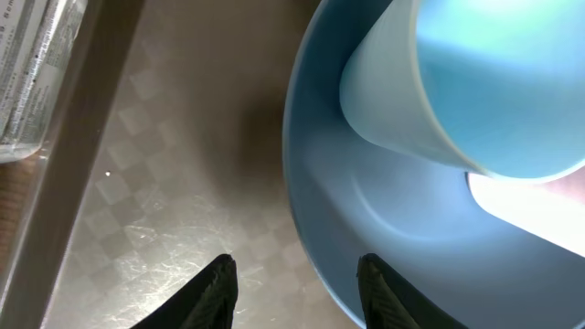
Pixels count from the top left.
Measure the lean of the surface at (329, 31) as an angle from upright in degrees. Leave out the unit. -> 36
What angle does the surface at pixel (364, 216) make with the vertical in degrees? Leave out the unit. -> 72
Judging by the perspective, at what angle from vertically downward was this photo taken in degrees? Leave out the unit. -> 12
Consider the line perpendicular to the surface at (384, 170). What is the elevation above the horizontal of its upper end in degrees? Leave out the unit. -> 87
